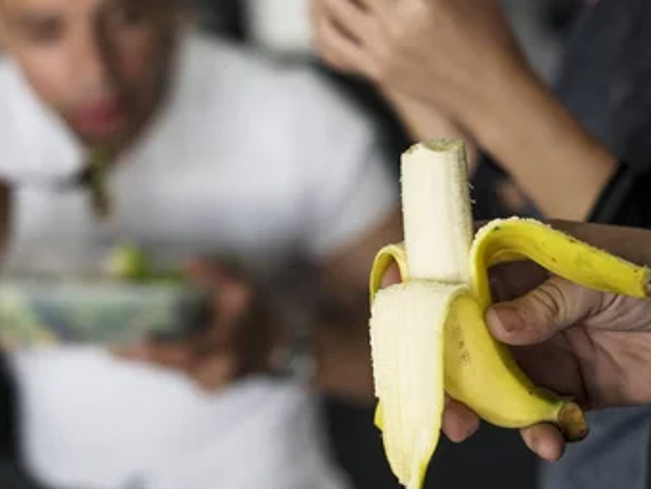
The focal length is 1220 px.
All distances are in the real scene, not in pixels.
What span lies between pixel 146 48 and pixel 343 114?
7.2 inches

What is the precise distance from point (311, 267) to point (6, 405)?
0.73 m

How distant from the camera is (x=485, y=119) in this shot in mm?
512

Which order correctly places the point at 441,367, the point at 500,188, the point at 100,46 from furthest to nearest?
1. the point at 100,46
2. the point at 500,188
3. the point at 441,367

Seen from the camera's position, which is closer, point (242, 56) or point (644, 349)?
point (644, 349)

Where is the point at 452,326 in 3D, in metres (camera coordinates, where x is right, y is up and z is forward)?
(0.04, -0.02, 0.33)

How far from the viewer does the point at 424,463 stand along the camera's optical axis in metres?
0.34

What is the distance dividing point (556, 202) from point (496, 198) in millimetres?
33

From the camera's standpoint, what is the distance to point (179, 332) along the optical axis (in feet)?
3.01

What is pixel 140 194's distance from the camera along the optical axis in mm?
1085

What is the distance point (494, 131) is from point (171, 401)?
0.60 metres

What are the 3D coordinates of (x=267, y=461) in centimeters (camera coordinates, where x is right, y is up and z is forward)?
(-5, -19, 106)

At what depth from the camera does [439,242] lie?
0.35 m

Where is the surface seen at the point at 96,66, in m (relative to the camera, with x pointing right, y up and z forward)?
(-0.19, 0.15, 1.04)

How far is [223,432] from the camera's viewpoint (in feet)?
3.46

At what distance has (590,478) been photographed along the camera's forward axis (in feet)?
1.58

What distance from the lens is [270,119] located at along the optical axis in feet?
3.62

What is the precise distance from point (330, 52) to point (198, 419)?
1.72 feet

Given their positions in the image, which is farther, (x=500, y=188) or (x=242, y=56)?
(x=242, y=56)

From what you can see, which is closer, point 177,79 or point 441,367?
point 441,367

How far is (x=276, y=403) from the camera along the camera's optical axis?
1058 mm

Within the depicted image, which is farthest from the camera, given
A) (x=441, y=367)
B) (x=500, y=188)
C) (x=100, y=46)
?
(x=100, y=46)

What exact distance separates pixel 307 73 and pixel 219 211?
0.54 ft
